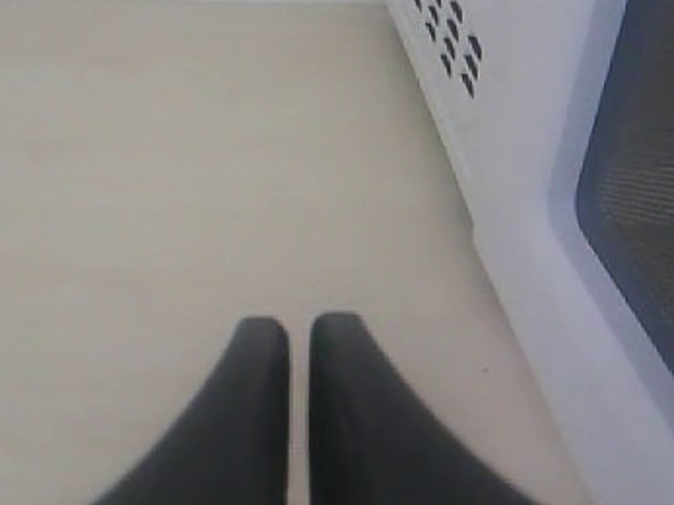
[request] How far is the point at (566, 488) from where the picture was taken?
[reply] Around 33.0 cm.
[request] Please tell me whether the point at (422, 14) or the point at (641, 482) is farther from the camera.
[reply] The point at (422, 14).
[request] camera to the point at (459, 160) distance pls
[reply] Around 43.7 cm.
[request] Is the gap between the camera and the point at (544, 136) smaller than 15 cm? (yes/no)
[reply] No.
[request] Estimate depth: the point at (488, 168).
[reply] Around 40.1 cm.
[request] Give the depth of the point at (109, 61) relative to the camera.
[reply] Around 53.8 cm.
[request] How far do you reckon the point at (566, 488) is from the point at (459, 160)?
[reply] Around 16.2 cm.
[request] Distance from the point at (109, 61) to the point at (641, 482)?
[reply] Around 37.2 cm.
